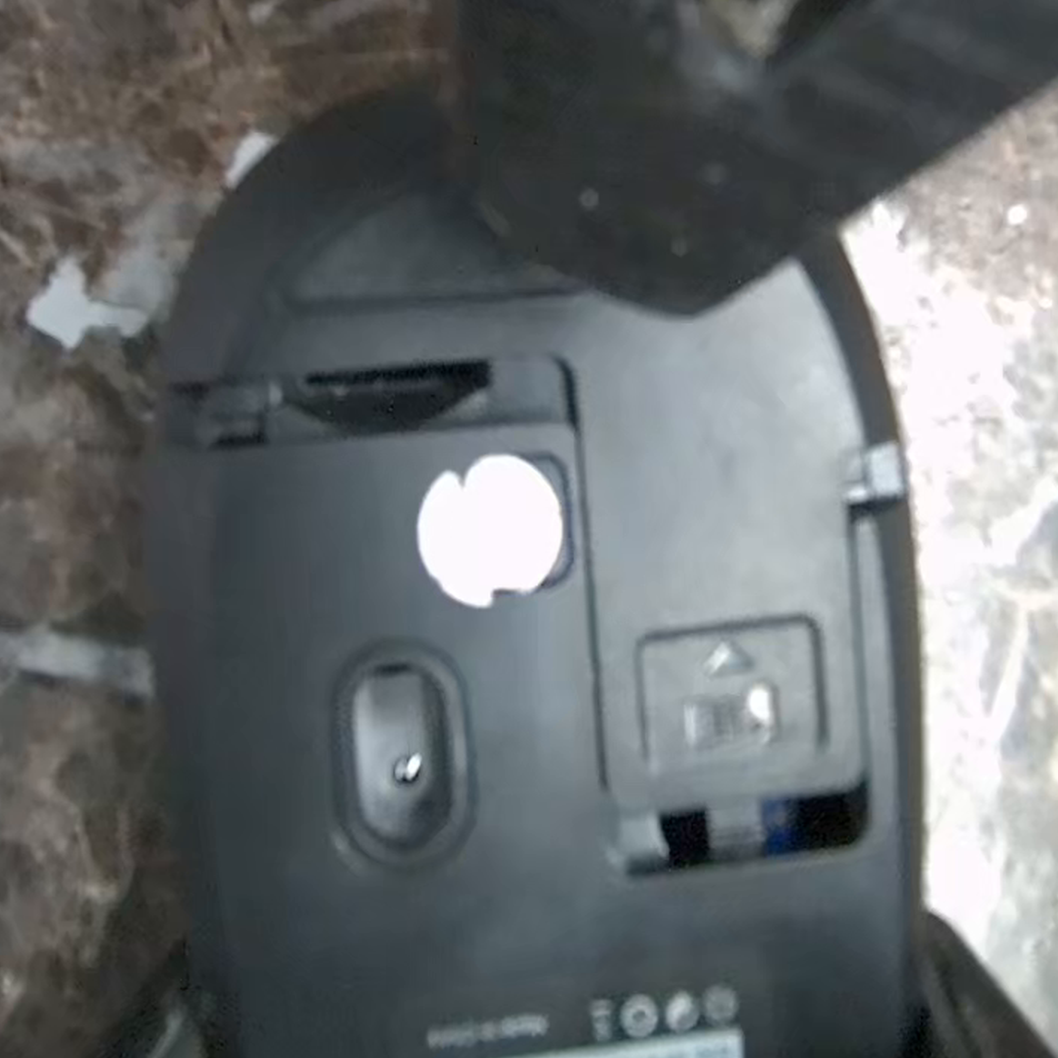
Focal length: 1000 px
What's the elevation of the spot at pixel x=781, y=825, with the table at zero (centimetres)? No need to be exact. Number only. 3
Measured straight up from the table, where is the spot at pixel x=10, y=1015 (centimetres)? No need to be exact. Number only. 0
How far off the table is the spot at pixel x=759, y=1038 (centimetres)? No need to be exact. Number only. 3
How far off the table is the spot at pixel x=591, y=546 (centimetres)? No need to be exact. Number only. 3
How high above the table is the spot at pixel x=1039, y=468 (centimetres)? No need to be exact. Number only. 0
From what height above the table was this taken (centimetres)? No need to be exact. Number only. 11
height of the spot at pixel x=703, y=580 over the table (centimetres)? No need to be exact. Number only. 3
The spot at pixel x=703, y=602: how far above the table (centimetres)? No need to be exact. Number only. 3
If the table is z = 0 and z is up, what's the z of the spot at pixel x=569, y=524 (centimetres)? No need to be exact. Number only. 3
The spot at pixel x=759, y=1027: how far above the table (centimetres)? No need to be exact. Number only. 3
